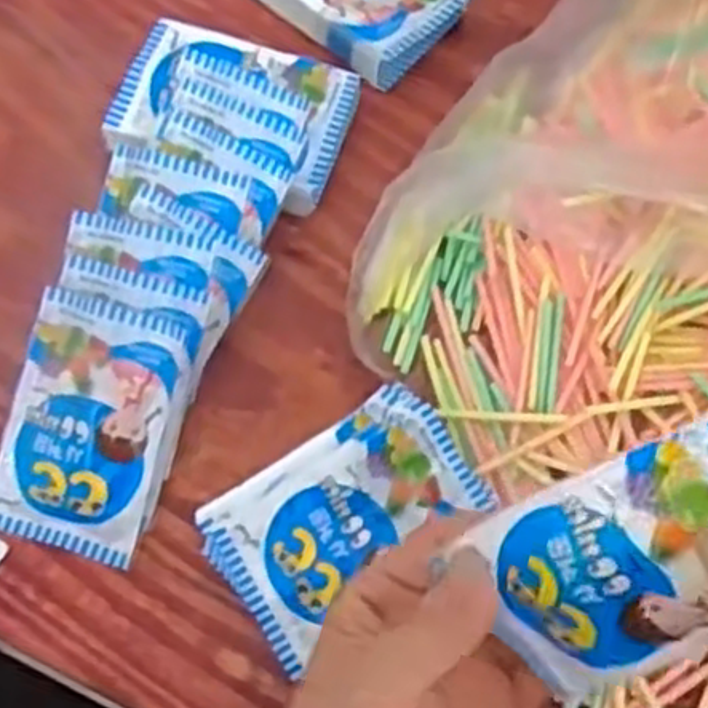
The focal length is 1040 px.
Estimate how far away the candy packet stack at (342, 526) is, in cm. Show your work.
Opposite edges: (238, 599), (459, 449)
Physical size ≈ 11.1 cm
Size in the image = √((459 - 238)² + (599 - 449)²) = 267 px
Distance from the camera = focal length × physical size / size in the image = 1040 × 11.1 / 267 = 43.2 cm
